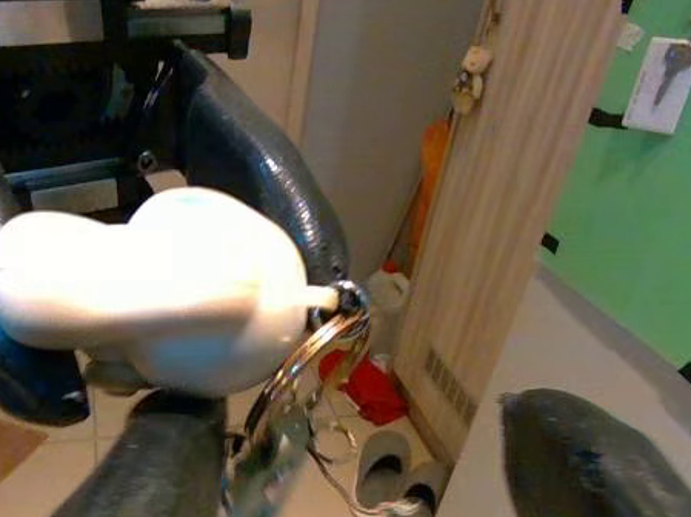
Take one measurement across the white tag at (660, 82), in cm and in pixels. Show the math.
Real size ≈ 4.7 cm
Edge pixels: (639, 75), (689, 92)
Apparent size = √((689 − 639)² + (92 − 75)²) = 53 px
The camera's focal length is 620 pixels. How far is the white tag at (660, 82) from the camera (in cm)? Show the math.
Distance = focal length × real size ÷ apparent size = 620 × 4.7 ÷ 53 = 55.0 cm
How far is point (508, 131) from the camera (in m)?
1.015
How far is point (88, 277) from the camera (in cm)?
7.0
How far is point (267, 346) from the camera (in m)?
0.080
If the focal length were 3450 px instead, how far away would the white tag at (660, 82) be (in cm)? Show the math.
Distance = focal length × real size ÷ apparent size = 3450 × 4.7 ÷ 53 = 305.9 cm
